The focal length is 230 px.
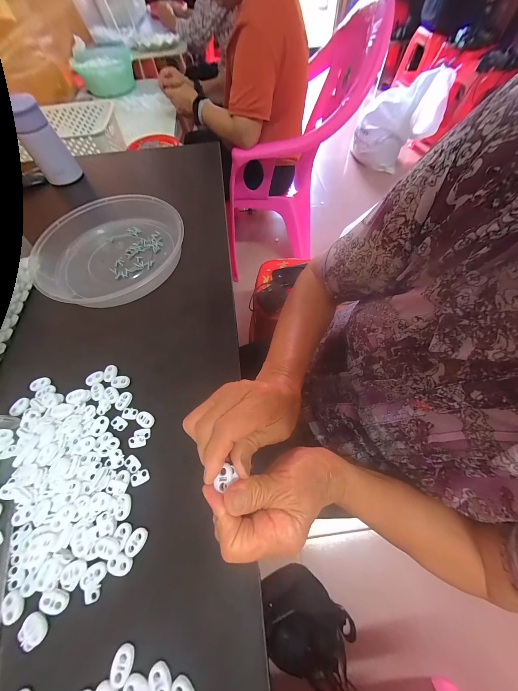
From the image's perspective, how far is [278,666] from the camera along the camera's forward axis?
652 mm

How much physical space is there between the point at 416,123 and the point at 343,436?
7.699 feet

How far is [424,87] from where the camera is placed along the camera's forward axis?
1.467 metres

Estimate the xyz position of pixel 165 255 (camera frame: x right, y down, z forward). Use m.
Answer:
(-0.163, -0.156, 0.402)

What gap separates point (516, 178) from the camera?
0.133m

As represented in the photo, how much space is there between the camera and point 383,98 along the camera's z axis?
1.580 m

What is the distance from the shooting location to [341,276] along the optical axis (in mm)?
271

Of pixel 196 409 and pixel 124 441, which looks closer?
pixel 196 409

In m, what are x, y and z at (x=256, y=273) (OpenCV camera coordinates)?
(-0.017, -0.424, 1.367)

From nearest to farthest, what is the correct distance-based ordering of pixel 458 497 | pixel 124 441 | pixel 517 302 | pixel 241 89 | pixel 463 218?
pixel 517 302
pixel 463 218
pixel 458 497
pixel 124 441
pixel 241 89

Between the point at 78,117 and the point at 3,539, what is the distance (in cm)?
106.2

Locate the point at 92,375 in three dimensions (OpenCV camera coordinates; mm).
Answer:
(-214, 39, 298)

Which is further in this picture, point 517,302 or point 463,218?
point 463,218

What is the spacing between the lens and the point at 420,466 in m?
0.225

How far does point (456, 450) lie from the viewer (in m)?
0.195

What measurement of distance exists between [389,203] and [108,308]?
37.8 cm

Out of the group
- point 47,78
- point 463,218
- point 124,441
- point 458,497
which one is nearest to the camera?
point 463,218

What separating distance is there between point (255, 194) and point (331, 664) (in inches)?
63.05

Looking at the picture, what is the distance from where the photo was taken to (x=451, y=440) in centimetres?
19.9

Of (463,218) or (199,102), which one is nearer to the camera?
(463,218)

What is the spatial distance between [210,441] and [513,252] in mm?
231

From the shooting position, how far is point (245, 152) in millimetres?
795

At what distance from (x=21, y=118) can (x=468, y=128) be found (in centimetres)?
69.7
